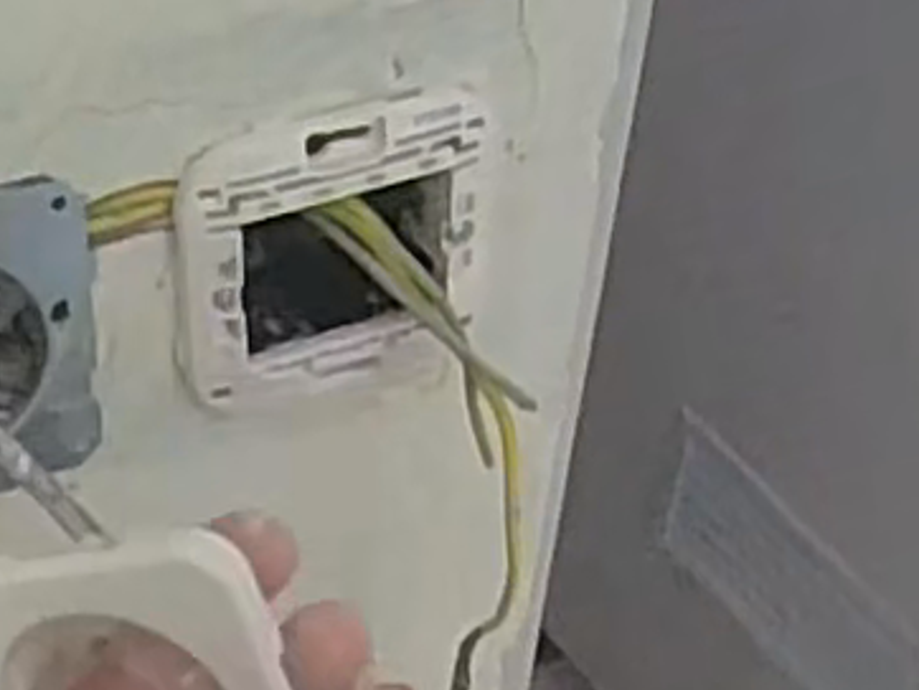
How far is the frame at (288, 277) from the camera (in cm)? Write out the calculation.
Endpoints: (335, 108), (335, 393)
Physical size ≈ 6.0 cm
Size in the image = 393 - 108 = 285 px
Focal length ≈ 1720 px
Depth = focal length · physical size / size in the image = 1720 · 6.0 / 285 = 36.2 cm
